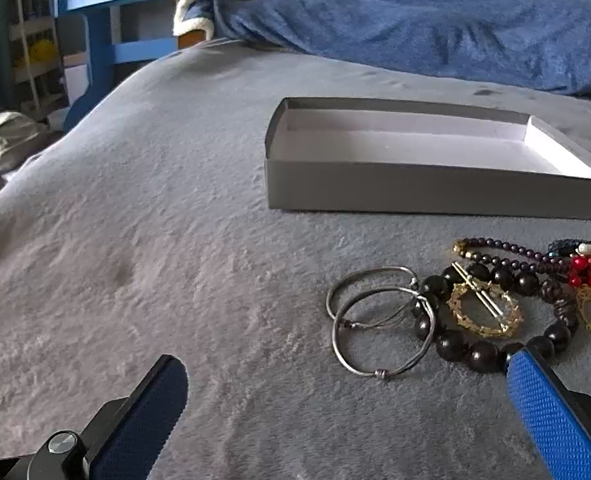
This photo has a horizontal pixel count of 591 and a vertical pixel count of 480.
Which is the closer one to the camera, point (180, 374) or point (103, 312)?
point (180, 374)

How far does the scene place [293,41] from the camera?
954mm

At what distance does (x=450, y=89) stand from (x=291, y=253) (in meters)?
0.567

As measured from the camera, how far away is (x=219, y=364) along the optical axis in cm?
16.1

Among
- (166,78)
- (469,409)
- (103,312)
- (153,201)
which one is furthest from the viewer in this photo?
(166,78)

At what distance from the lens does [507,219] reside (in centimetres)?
26.0

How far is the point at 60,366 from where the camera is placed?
15.3 cm

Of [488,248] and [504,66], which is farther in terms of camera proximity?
[504,66]

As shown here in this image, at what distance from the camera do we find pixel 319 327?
0.182 meters

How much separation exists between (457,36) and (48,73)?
76.10 inches

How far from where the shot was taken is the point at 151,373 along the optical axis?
97mm

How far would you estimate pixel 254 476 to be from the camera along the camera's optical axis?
4.64 inches

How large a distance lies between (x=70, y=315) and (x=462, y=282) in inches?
8.12

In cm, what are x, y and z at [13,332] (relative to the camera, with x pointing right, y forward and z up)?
(-14.8, 16.5, -4.6)

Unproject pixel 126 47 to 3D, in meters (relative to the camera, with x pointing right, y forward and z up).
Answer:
(-0.832, 1.629, 0.905)

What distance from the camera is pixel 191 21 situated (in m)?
0.915

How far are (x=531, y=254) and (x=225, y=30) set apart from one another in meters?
0.978
